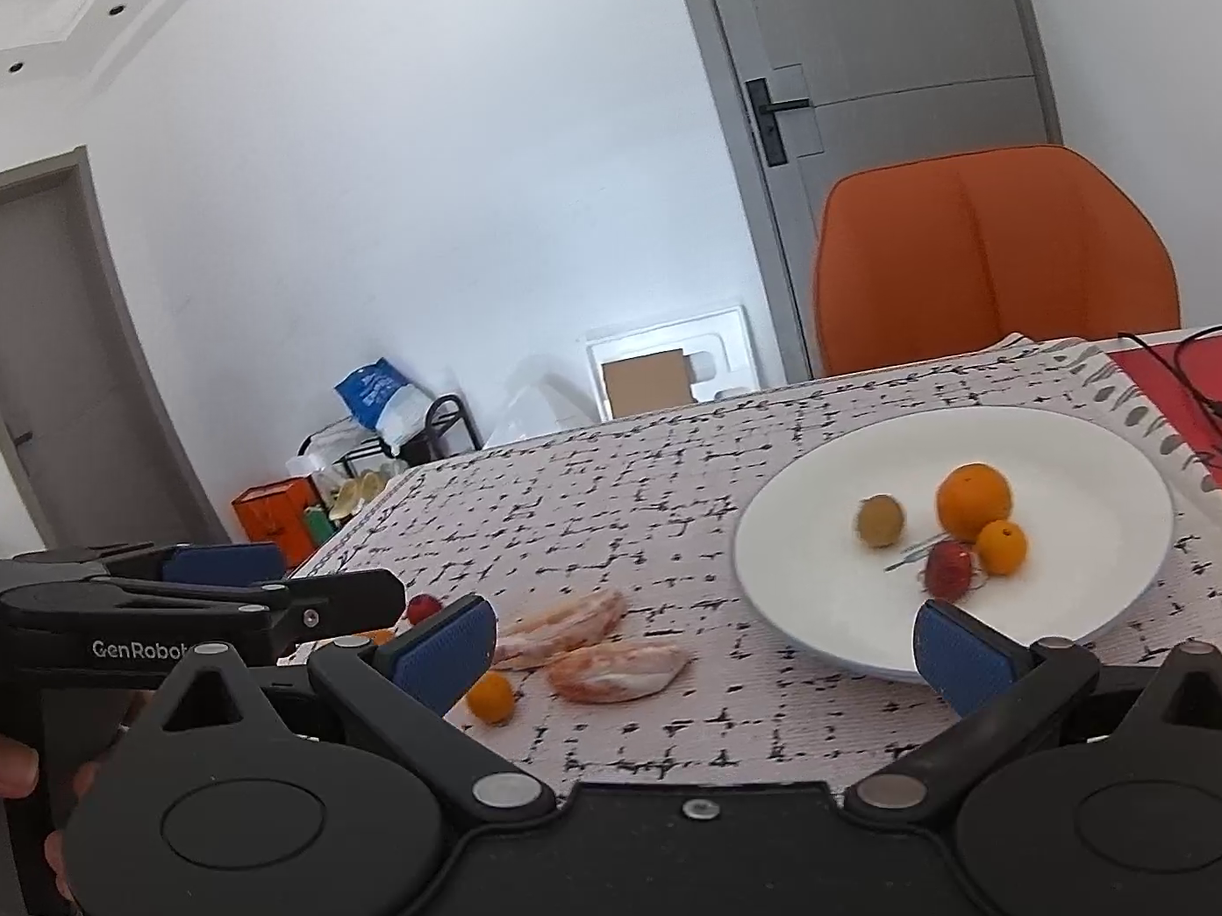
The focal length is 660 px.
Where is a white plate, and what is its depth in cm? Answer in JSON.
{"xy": [1094, 509], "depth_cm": 27.2}
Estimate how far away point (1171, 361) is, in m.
0.414
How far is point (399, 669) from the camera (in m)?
0.091
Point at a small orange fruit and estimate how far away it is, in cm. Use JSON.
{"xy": [1001, 548], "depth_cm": 26.6}
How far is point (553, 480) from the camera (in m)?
0.521
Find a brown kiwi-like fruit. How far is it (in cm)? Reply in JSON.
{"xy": [880, 521], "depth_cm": 31.3}
